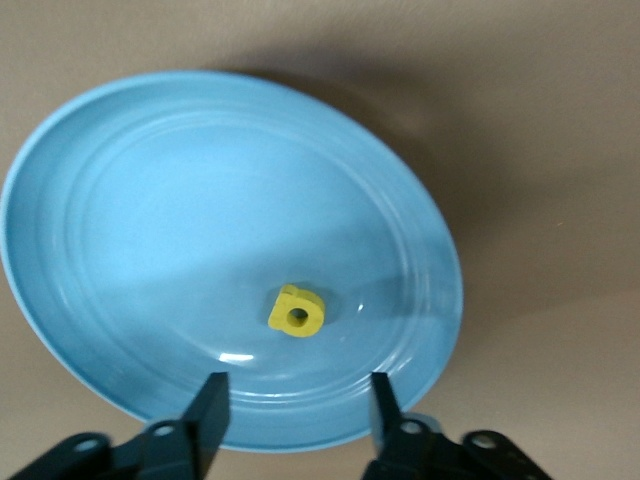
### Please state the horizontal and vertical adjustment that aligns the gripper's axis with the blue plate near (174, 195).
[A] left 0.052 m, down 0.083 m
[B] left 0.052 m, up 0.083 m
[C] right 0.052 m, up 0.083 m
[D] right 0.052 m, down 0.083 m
[B]

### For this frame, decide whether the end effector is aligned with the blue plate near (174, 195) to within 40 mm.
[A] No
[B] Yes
[A]

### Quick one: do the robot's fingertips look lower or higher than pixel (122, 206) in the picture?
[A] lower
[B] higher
[A]

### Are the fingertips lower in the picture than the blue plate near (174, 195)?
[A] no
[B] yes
[B]

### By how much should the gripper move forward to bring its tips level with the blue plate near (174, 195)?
0.006 m

